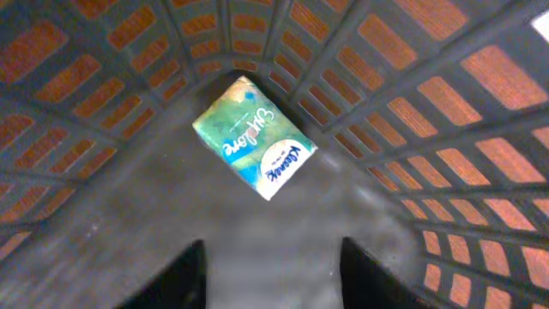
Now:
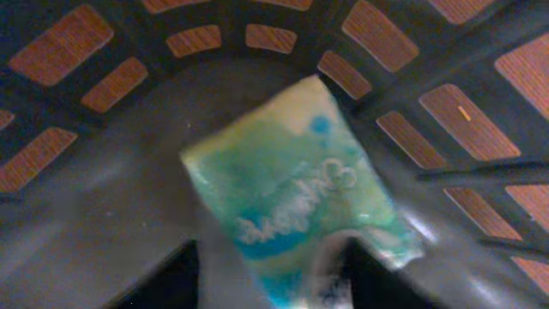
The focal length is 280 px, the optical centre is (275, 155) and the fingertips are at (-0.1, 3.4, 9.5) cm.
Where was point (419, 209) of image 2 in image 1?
[326, 148]
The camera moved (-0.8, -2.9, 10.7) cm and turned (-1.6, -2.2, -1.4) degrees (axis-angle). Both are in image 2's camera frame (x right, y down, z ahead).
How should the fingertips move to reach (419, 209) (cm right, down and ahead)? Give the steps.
In image 1: (326, 148)
Lens distortion: small
Corrected for the turn = (326, 148) rotated by (1.6, 2.2, 1.4) degrees = (338, 141)
Disparity in x = 338 − 419 = -81 px
Pixels from centre = 338 − 275 = 63 px
Depth = (focal length × move right − pixels from centre × move ahead) / disparity = (280 × (-0.8) − 63 × 10.7) / (-81) = (-224 − 674.1) / (-81) = -898.1 / (-81) = 11.1 cm
Right of the camera = (x − centre x) × depth / focal length = (419 − 275) × 11.1 / 280 = 5.7 cm
Down from the camera = (y − centre y) × depth / focal length = (209 − 155) × 11.1 / 280 = 2.1 cm
Offset = (right, down, depth) − fingertips = (5.7, 2.1, 11.1) − (-0.1, 3.4, 9.5) = (5.8, -1.3, 1.6) cm
Between the fingers? no
